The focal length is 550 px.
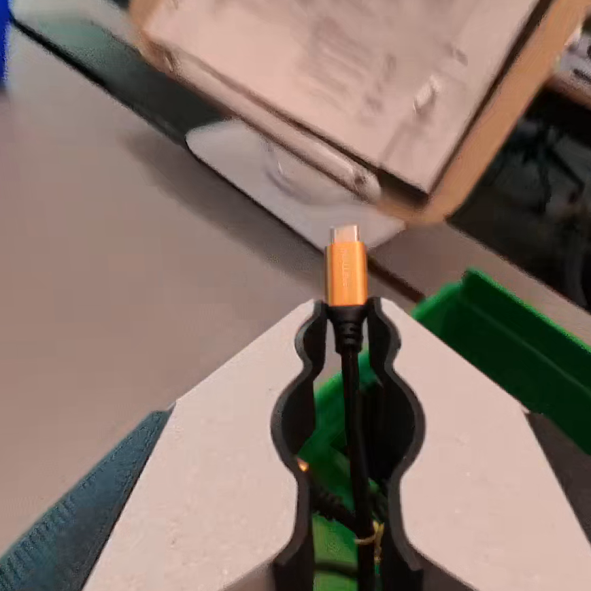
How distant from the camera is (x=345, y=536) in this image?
322 millimetres

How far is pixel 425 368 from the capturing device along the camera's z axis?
4.03 inches

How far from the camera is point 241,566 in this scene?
6.6 cm

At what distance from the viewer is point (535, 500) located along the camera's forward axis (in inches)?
2.82

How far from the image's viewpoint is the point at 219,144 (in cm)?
62.7

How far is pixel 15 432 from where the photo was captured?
0.324 meters

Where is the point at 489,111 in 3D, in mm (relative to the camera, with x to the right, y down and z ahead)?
(154, -138, 426)

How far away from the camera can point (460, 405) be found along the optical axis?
9.2cm

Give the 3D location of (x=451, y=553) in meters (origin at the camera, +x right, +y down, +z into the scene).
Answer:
(0.021, 0.033, 0.065)

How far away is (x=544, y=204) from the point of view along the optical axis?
8.159 feet

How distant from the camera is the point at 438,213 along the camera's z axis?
44.2cm
